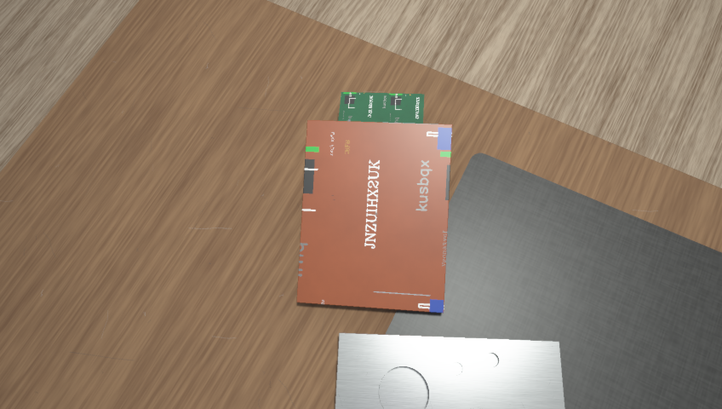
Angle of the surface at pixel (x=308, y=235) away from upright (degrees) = 74°
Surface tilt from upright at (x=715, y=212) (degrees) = 90°
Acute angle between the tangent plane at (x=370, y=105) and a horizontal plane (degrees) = 0°
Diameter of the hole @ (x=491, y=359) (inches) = 0.6 inches
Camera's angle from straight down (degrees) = 19°
